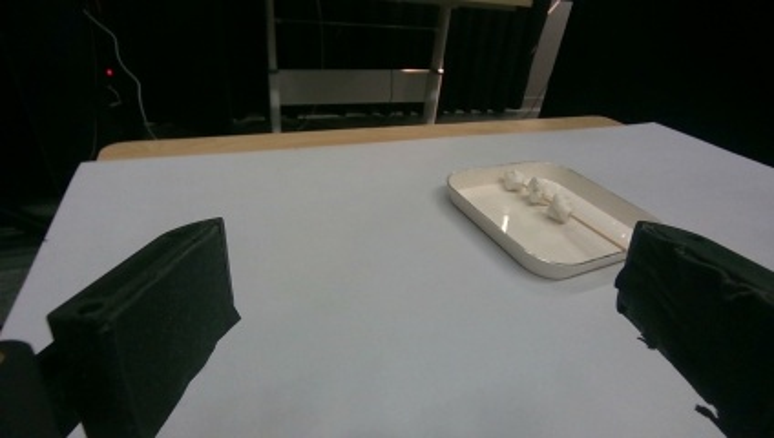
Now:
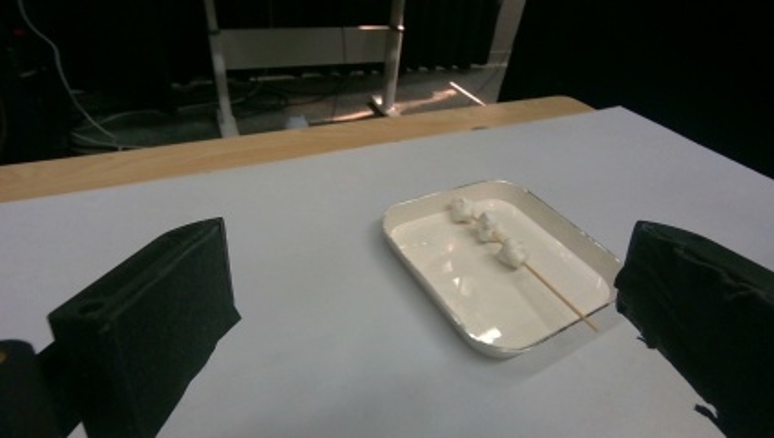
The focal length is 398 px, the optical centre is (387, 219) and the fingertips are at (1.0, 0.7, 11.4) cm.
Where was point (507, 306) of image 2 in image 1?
[558, 248]
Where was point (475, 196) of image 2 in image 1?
[524, 172]
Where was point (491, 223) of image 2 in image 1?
[541, 186]
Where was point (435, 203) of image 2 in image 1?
[490, 175]
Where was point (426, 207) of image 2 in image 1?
[483, 176]
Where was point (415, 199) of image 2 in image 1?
[474, 169]
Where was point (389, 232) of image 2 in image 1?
[455, 188]
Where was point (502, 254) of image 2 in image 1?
[551, 210]
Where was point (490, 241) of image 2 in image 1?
[538, 204]
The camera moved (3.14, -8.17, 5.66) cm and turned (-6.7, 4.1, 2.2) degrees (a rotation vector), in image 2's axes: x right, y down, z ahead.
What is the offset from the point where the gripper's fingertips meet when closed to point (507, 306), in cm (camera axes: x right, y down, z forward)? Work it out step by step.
Match in image 1: (558, 248)
Lens distortion: small
Without the rotation = (558, 248) rotated by (6.7, -4.1, -2.2) degrees = (525, 195)
Parallax in y = 195 - 306 = -111 px
Pixels from centre = 195 - 219 = -24 px
Depth = (focal length × move down - pixels from centre × move ahead) / parallax = (398 × (-8.17) - (-24) × 5.66) / (-111) = (-3251.66 - (-135.84)) / (-111) = -3115.82 / (-111) = 28.1 cm
Right of the camera = (x - centre x) × depth / focal length = (507 - 387) × 28.1 / 398 = 8.5 cm
Down from the camera = (y - centre y) × depth / focal length = (306 - 219) × 28.1 / 398 = 6.1 cm
From the fingertips = (right, down, depth) - fingertips = (8.5, 6.1, 28.1) - (1.0, 0.7, 11.4) = (7.5, 5.4, 16.7) cm
Between the fingers? no
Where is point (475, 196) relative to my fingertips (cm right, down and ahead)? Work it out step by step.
Match in image 1: (524, 172)
Lens distortion: small
Without the rotation = (524, 172) rotated by (6.7, -4.1, -2.2) degrees = (493, 121)
Parallax in y = 121 - 196 = -75 px
Pixels from centre = 121 - 219 = -98 px
Depth = (focal length × move down - pixels from centre × move ahead) / parallax = (398 × (-8.17) - (-98) × 5.66) / (-75) = (-3251.66 - (-554.68)) / (-75) = -2696.98 / (-75) = 36.0 cm
Right of the camera = (x - centre x) × depth / focal length = (475 - 387) × 36.0 / 398 = 8.0 cm
Down from the camera = (y - centre y) × depth / focal length = (196 - 219) × 36.0 / 398 = -2.1 cm
From the fingertips = (right, down, depth) - fingertips = (8.0, -2.1, 36.0) - (1.0, 0.7, 11.4) = (7.0, -2.8, 24.6) cm
Between the fingers? no
